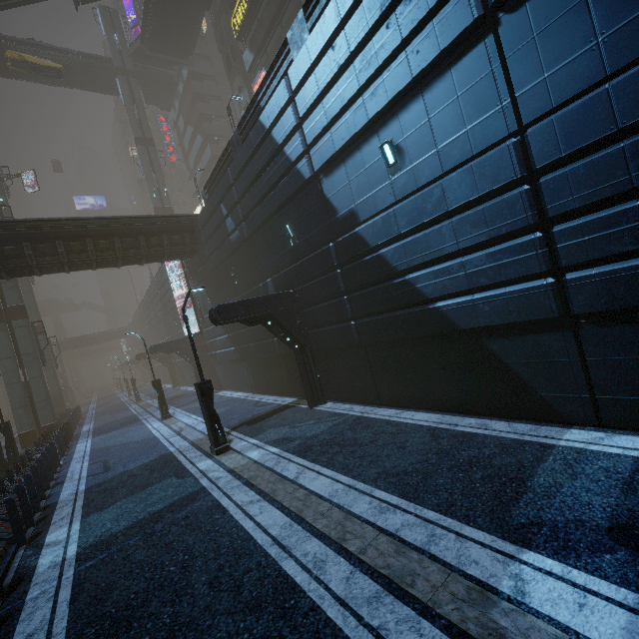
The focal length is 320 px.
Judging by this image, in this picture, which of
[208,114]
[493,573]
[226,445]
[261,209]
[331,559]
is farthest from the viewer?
[208,114]

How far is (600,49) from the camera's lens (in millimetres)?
5133

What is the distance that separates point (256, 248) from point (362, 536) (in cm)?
1335

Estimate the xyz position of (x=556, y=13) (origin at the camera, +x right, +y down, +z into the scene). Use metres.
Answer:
(4.04, -5.22, 5.45)

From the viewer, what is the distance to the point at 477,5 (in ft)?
20.2

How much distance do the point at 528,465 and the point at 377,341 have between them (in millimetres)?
5338

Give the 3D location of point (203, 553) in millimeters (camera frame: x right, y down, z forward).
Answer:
(-2098, 4222, 5762)

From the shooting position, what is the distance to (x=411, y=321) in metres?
9.02

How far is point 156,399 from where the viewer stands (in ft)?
101

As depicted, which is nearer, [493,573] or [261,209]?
[493,573]

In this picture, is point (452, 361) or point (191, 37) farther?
point (191, 37)

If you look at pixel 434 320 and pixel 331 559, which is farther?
pixel 434 320

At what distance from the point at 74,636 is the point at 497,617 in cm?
582

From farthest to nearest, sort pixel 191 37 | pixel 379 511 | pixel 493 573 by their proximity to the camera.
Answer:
1. pixel 191 37
2. pixel 379 511
3. pixel 493 573

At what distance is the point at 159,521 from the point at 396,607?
5.93 meters

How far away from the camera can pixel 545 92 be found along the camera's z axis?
5.79 m

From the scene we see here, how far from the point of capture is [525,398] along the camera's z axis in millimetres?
7246

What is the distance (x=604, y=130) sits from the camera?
16.9ft

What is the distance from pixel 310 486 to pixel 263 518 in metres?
1.22

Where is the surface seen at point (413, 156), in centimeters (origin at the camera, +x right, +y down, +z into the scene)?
(239, -413, 809)

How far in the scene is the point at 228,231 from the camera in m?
17.4

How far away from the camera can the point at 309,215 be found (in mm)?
11945

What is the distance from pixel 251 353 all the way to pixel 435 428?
1263cm
